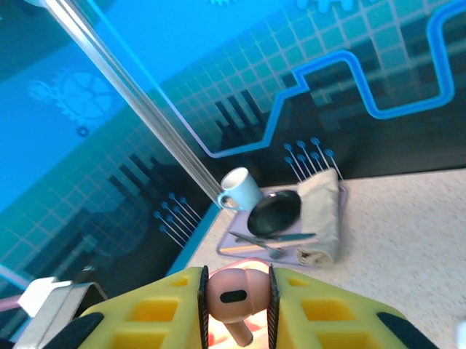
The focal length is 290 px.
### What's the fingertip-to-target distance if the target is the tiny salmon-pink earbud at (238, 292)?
roughly 1.0 cm

